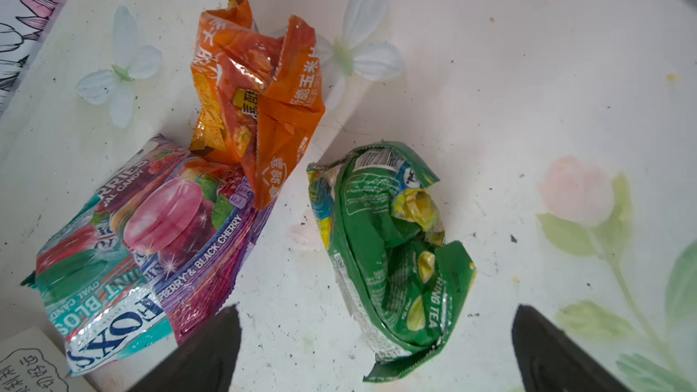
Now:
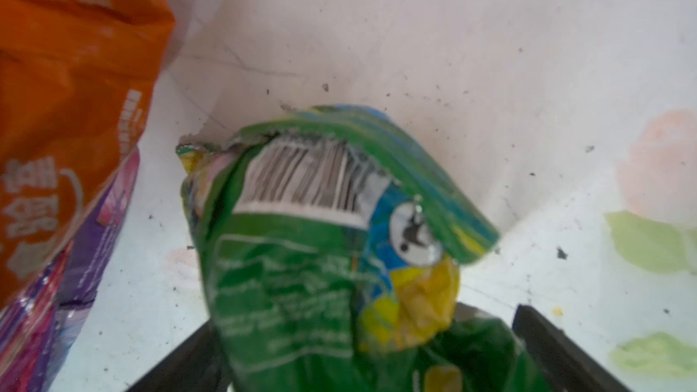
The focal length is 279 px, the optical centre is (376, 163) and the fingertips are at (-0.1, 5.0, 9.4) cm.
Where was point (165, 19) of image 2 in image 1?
[322, 110]
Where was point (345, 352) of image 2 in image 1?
[388, 208]
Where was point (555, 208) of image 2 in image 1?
[506, 209]
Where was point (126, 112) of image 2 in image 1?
[301, 145]
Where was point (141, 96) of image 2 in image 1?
[307, 139]
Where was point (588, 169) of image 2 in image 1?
[521, 187]
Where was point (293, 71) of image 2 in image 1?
[367, 132]
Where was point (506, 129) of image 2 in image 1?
[474, 164]
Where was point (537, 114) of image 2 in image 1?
[490, 156]
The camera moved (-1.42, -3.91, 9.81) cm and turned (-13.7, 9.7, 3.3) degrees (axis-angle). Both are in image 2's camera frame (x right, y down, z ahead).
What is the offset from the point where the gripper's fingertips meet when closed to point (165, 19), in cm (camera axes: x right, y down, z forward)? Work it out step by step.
Match in image 1: (322, 110)
Lens distortion: small
Corrected for the turn = (322, 110) rotated by (13.7, -9.7, -3.3) degrees = (258, 36)
Shift in x = 258 - 165 = 93 px
Pixels from centre = 258 - 376 = -118 px
Depth = (focal length * move right - pixels from centre * move ahead) / shift = (279 * (-1.42) - (-118) * 9.81) / 93 = (-396.18 - (-1157.58)) / 93 = 761.4 / 93 = 8.2 cm
Right of the camera ~ -6.2 cm
Down from the camera ~ -4.0 cm
Offset = (right, down, depth) - fingertips = (-6.2, -4.0, 8.2) - (-0.1, 5.0, 9.4) = (-6.1, -9.0, -1.2) cm
Is that point where the fingertips would close? no
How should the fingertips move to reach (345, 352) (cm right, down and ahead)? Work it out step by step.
Match in image 1: (388, 208)
Lens distortion: small
Corrected for the turn = (388, 208) rotated by (13.7, -9.7, -3.3) degrees = (341, 141)
Shift in y = 141 - 352 = -211 px
Pixels from centre = 141 - 163 = -22 px
Depth = (focal length * move down - pixels from centre * move ahead) / shift = (279 * (-3.91) - (-22) * 9.81) / (-211) = (-1090.89 - (-215.82)) / (-211) = -875.07 / (-211) = 4.1 cm
Right of the camera ~ -0.5 cm
Down from the camera ~ 2.6 cm
Offset = (right, down, depth) - fingertips = (-0.5, 2.6, 4.1) - (-0.1, 5.0, 9.4) = (-0.4, -2.4, -5.3) cm
Is that point where the fingertips would close? no
